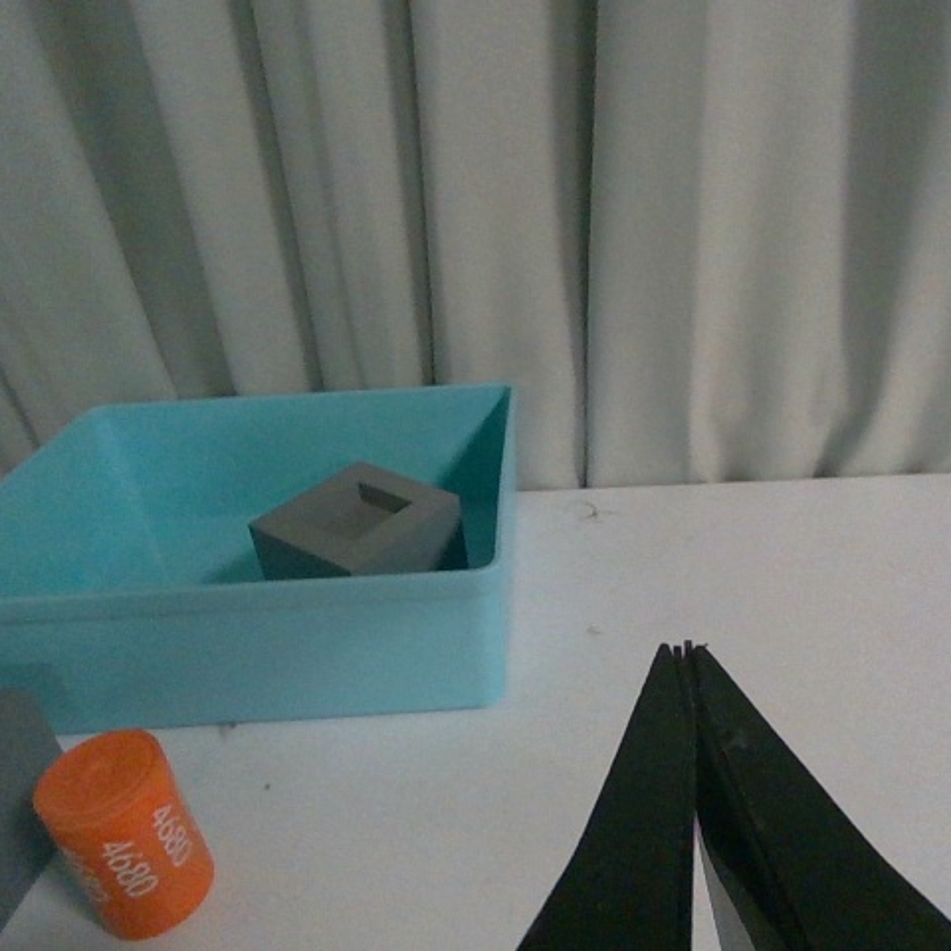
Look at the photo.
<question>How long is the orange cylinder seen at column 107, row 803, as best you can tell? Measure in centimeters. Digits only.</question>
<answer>8.8</answer>
